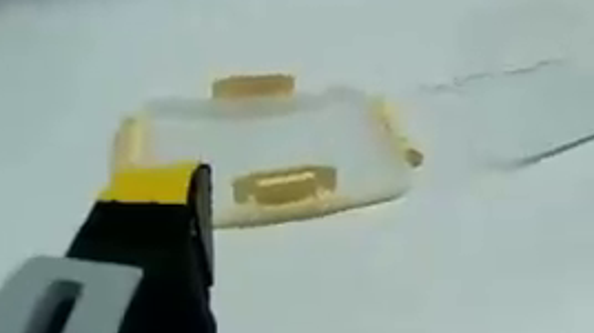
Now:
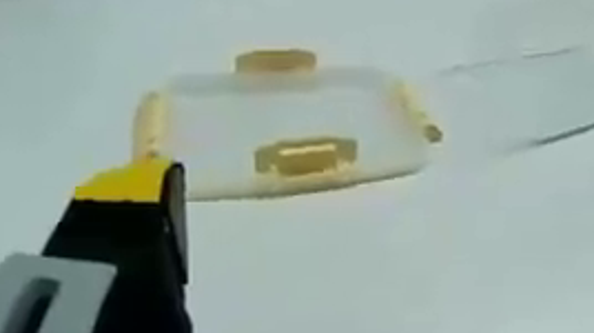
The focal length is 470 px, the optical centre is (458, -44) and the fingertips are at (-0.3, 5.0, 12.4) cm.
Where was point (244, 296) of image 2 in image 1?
[230, 326]
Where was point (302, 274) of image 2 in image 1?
[286, 304]
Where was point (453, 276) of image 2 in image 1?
[438, 302]
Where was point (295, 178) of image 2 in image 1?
[275, 207]
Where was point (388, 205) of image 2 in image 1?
[372, 230]
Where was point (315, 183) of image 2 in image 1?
[296, 211]
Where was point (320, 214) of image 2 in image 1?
[303, 241]
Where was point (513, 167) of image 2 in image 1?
[498, 187]
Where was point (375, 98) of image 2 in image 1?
[356, 120]
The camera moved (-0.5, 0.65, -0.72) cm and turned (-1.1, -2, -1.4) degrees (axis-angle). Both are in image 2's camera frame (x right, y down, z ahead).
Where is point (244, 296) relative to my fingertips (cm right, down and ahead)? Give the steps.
Match in image 1: (230, 326)
Lens distortion: too large to triangulate
Depth by eye ≈ 16.2 cm
Right of the camera ≈ -10.2 cm
Down from the camera ≈ 16.1 cm
Offset = (right, down, depth) − fingertips = (-10.2, 16.1, 16.2) − (-0.3, 5.0, 12.4) = (-9.9, 11.1, 3.8) cm
Would closing now pinch that exact spot? no
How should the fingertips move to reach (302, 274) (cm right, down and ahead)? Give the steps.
Match in image 1: (286, 304)
Lens distortion: too large to triangulate
Depth by eye ≈ 18.5 cm
Right of the camera ≈ -7.8 cm
Down from the camera ≈ 15.8 cm
Offset = (right, down, depth) − fingertips = (-7.8, 15.8, 18.5) − (-0.3, 5.0, 12.4) = (-7.5, 10.8, 6.1) cm
Would closing now pinch that exact spot? no
